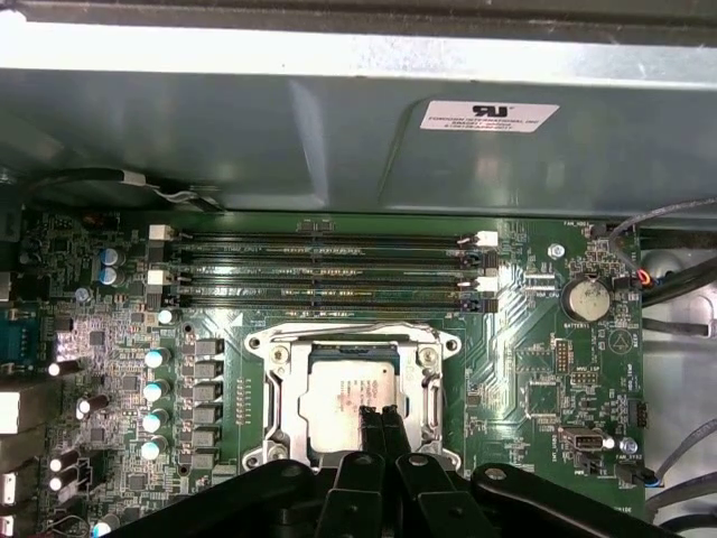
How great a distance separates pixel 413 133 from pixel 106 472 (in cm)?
20.8

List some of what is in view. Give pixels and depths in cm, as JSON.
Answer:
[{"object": "motherboard socket", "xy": [354, 392], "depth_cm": 20.7}]

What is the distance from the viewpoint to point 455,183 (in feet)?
0.560

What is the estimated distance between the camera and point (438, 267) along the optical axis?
217 mm

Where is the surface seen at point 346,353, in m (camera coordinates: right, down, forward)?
(-0.005, 0.036, 0.212)

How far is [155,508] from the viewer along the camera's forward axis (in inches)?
8.25

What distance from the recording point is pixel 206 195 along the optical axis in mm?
209

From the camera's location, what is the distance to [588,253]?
0.222m

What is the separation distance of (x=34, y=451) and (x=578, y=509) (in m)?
0.225

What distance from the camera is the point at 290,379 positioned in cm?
20.8

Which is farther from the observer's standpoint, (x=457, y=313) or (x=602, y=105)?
(x=457, y=313)

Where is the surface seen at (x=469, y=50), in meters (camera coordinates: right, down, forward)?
(0.018, -0.035, 0.069)

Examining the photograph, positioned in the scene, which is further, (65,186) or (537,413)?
(537,413)

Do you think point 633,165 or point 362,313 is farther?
point 362,313

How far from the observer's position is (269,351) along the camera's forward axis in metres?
0.210

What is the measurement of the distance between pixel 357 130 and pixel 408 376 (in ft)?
0.411

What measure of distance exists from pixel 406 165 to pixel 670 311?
0.613 ft

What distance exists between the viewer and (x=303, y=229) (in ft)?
0.716
